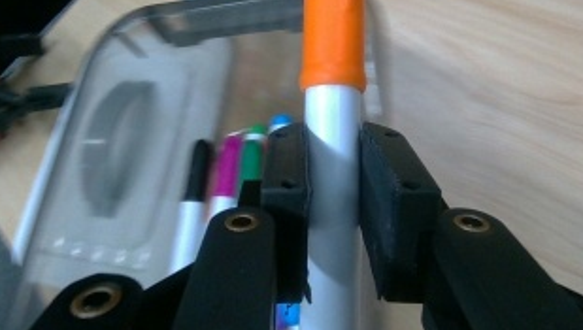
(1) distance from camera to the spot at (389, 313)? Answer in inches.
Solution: about 10.0 inches
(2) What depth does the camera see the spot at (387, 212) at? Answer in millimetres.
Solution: about 78 millimetres
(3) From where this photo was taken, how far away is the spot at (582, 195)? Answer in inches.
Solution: about 9.5 inches
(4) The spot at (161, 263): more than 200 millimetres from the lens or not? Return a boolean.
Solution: true
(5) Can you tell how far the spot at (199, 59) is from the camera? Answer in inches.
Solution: about 14.6 inches
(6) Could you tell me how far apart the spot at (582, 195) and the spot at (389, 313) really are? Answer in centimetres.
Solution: about 13.4 centimetres
